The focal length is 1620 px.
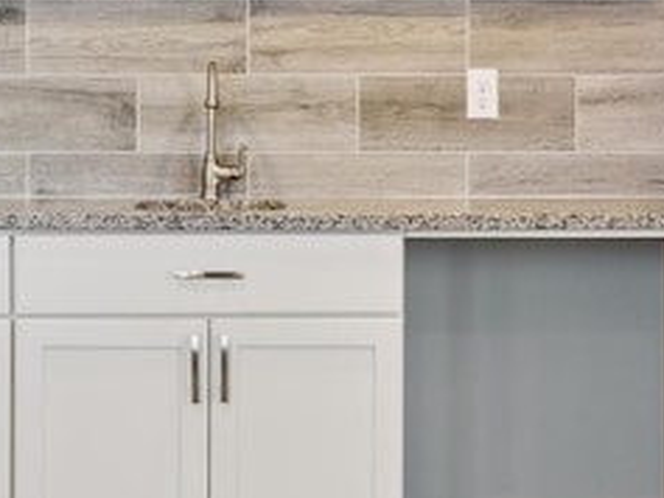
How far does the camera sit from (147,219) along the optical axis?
3102mm

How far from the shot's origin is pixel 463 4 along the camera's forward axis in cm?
371

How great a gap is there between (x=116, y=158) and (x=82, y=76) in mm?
202

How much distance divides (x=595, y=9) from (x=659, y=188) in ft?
1.44

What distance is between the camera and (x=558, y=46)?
3735mm

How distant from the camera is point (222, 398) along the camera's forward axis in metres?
3.14

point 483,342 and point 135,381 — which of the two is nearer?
point 135,381

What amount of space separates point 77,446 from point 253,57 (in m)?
1.04

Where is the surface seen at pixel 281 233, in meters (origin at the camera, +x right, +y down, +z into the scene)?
(-0.10, -0.03, 3.13)

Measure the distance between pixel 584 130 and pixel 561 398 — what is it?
62 centimetres

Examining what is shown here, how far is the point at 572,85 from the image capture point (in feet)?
12.3

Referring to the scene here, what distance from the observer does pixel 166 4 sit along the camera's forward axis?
3.67m

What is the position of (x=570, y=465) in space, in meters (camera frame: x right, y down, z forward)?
(0.54, 0.50, 3.80)

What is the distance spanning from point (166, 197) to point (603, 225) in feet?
3.45

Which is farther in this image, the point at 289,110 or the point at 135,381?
the point at 289,110

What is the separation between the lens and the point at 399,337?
315cm

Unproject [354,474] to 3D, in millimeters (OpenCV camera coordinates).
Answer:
(41, 434, 3173)

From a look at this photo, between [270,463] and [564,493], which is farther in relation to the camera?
[564,493]

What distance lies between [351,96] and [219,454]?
3.20 ft

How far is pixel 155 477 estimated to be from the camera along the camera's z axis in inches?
124

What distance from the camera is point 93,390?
3126 millimetres
